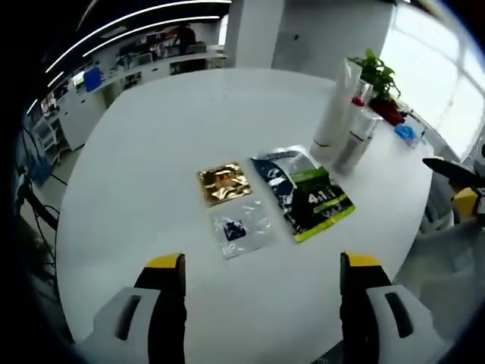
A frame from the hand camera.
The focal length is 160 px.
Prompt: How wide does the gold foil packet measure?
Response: 6.3 cm

